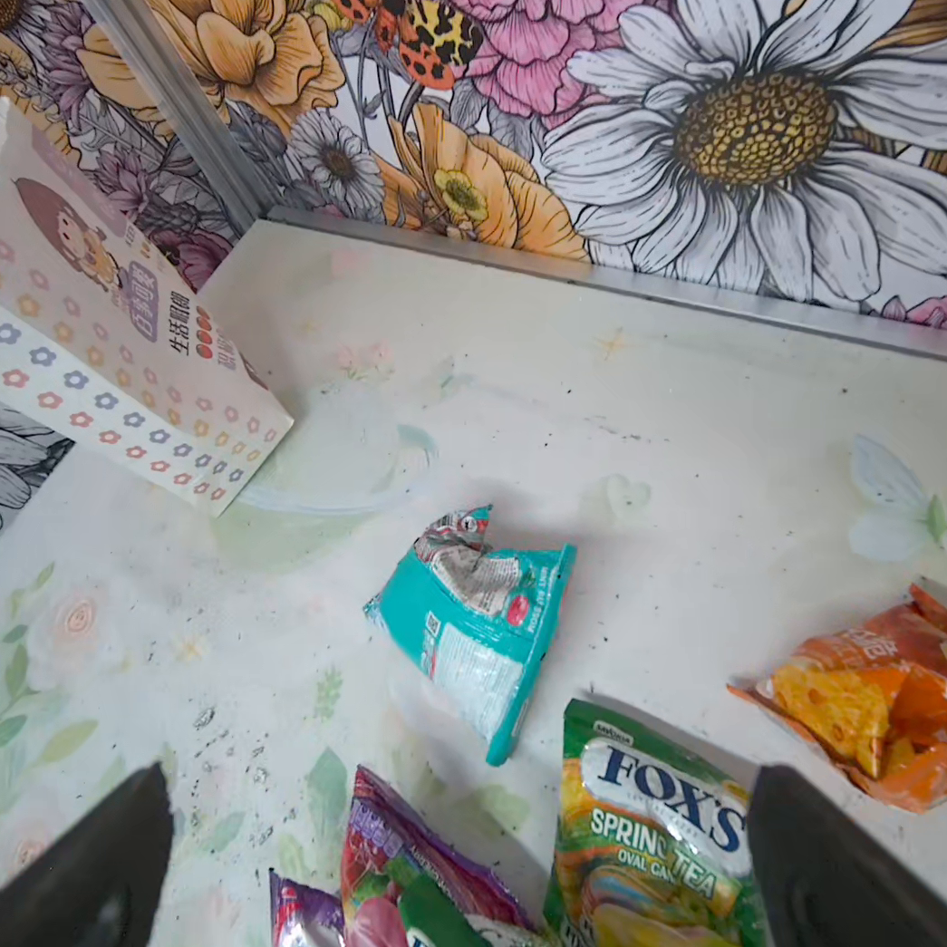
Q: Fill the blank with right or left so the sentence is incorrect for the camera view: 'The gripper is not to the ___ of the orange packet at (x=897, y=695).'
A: left
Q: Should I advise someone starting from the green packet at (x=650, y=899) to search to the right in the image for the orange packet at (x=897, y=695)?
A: yes
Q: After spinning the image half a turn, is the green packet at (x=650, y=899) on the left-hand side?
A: yes
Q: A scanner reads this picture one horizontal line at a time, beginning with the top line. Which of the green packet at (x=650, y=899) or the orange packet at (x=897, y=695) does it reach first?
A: the orange packet
